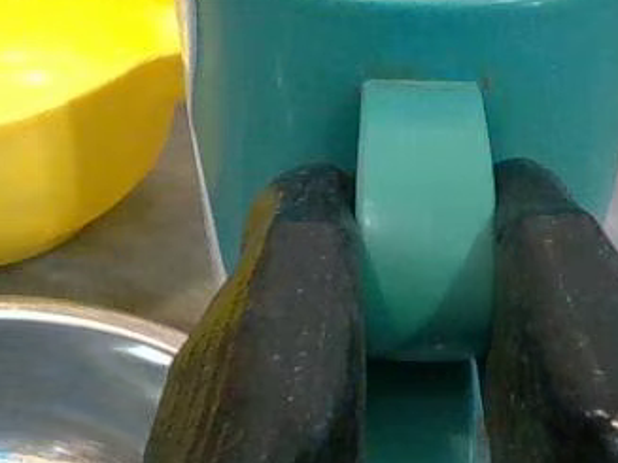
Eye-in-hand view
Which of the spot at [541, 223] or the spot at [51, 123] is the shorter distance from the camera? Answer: the spot at [541, 223]
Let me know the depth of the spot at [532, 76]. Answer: roughly 9.8 cm
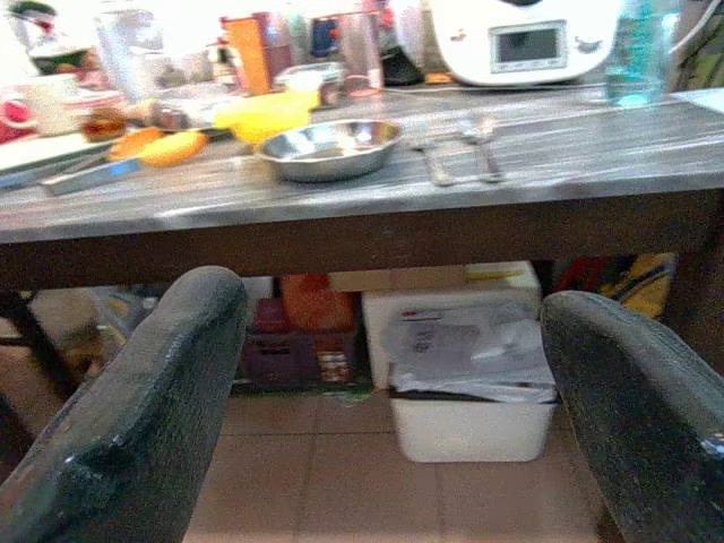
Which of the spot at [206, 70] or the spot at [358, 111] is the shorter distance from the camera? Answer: the spot at [358, 111]
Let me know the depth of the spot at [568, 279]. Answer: roughly 106.9 cm
